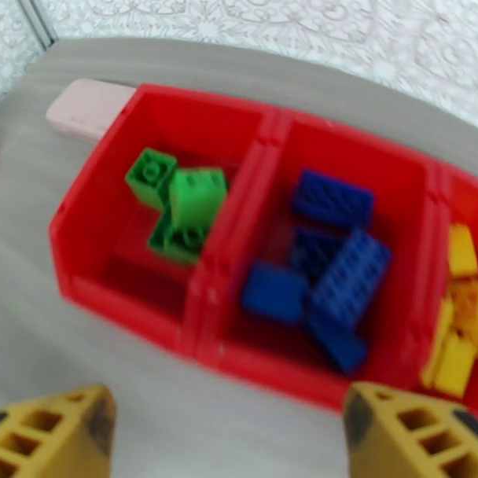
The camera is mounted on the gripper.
When the blue lego near (343, 294) and the small green brick near (148, 178) are slid together sideways, which edge of the small green brick near (148, 178) makes contact, left or right?
right
Of left or right, which half of the picture contains the blue brick near (323, 198)?
right
Numbering them 1 and 2 from the left in this photo, which gets number 1, the blue lego near (343, 294) or the yellow brick near (463, 261)?
the blue lego
In the camera view, is neither 'the gripper is right of the yellow brick near (463, 261)' nor 'the yellow brick near (463, 261) is left of the gripper' false?
no
If the photo is rotated 180 degrees, on which side of the small green brick near (148, 178) does the blue brick near (323, 198) appear, left or right?
left
